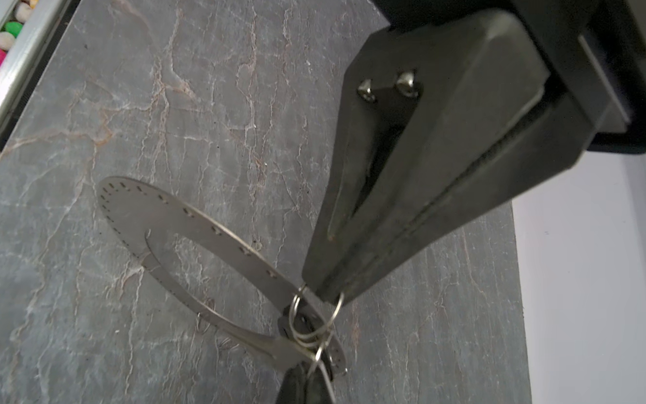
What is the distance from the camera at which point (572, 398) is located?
53.6 centimetres

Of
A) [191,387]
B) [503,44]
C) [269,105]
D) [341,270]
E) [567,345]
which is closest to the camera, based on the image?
[503,44]

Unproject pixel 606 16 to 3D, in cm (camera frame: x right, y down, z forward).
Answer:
(6.9, -4.2, 8.5)

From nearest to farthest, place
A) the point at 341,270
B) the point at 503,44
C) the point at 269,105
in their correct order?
the point at 503,44 < the point at 341,270 < the point at 269,105

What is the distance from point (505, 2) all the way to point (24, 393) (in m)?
0.252

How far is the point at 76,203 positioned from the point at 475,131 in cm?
22.0

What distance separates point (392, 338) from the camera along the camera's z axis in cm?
35.7

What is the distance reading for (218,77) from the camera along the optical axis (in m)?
0.279

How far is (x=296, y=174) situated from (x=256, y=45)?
4.91 inches

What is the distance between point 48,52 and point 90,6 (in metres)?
0.046

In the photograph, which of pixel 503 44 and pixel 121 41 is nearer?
pixel 503 44

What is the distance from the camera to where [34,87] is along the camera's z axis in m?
0.191

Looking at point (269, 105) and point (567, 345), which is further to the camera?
point (567, 345)

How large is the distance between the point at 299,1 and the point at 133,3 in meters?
0.190

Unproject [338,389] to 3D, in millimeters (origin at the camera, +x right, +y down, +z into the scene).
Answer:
(12, 158, 295)

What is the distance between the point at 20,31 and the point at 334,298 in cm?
25.3

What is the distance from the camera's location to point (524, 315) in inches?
23.07

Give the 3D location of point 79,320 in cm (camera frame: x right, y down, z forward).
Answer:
(-14.3, 6.5, 18.1)

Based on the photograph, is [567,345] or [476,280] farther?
[567,345]

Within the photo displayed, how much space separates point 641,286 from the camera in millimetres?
526

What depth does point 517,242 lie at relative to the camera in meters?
0.653

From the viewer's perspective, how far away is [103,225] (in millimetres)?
199

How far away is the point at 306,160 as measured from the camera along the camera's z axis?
0.327 metres
